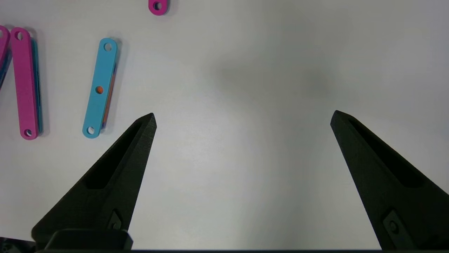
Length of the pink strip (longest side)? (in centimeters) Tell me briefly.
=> That's around 12.9 cm.
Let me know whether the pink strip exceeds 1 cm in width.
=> yep
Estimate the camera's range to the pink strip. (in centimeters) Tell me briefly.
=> Around 26.6 cm.
